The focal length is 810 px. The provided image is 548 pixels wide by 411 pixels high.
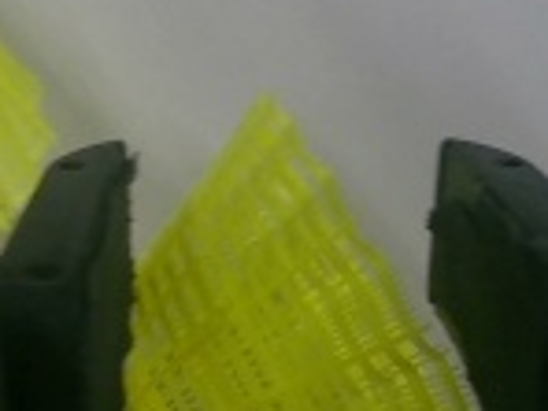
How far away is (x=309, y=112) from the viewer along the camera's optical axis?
0.518 feet

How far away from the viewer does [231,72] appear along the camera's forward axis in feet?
0.520

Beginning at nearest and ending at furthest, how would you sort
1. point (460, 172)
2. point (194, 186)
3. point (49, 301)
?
point (49, 301), point (460, 172), point (194, 186)

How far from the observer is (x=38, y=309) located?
6.9 centimetres

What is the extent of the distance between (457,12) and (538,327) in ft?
0.348

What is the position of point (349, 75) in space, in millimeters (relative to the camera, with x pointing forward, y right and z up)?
(161, 15, 26)

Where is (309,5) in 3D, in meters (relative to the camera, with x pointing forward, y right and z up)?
(0.165, 0.007, 0.041)

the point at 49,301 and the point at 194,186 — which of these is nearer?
the point at 49,301

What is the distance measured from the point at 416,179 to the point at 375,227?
13 millimetres

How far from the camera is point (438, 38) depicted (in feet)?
0.543

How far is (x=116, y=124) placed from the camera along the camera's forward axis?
0.501 ft

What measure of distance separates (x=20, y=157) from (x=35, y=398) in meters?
0.078

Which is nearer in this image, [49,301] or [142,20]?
[49,301]

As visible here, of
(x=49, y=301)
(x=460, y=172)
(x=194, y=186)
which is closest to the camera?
(x=49, y=301)

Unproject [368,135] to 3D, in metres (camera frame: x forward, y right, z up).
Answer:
(0.158, 0.018, 0.014)

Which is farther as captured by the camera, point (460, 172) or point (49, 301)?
point (460, 172)

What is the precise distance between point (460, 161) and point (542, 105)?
0.245ft

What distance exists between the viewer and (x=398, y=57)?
0.164 metres

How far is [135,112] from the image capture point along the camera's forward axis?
154 millimetres

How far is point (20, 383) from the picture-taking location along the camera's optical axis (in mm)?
70

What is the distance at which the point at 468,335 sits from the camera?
0.094 meters

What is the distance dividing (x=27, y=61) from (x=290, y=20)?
5.3cm
